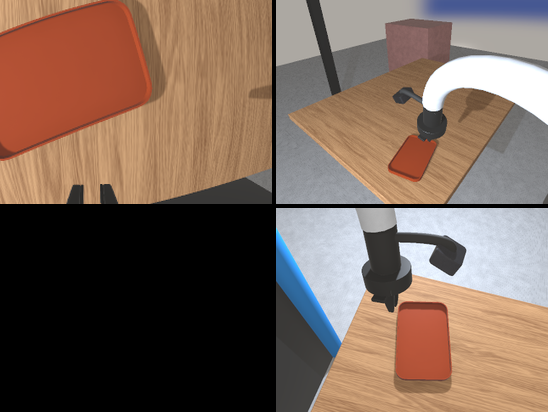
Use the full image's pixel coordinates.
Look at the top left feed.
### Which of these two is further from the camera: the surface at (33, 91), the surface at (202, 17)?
the surface at (202, 17)

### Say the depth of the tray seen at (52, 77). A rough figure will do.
22 cm

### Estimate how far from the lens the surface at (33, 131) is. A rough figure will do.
22 cm

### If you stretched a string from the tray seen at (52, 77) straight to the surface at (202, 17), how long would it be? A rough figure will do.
20 cm

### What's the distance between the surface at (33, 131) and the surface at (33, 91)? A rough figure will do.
4 cm

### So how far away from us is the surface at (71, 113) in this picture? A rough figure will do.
23 cm

